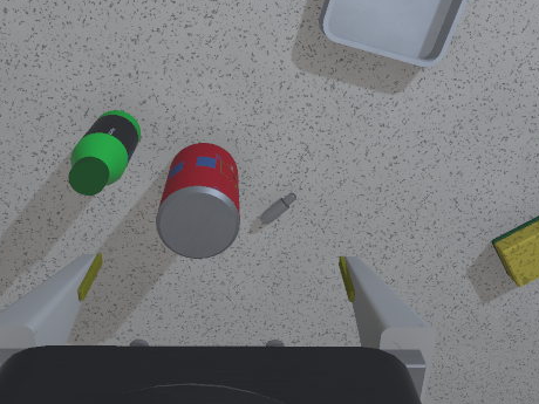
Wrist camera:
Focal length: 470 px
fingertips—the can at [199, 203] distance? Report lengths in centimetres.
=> 23.3
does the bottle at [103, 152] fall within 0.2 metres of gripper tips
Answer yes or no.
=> No
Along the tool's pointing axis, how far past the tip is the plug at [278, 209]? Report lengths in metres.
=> 0.313
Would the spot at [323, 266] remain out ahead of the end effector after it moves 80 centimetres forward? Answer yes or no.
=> No
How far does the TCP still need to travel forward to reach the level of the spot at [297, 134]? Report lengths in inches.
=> 12.9
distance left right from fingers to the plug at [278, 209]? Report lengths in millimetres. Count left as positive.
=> -39
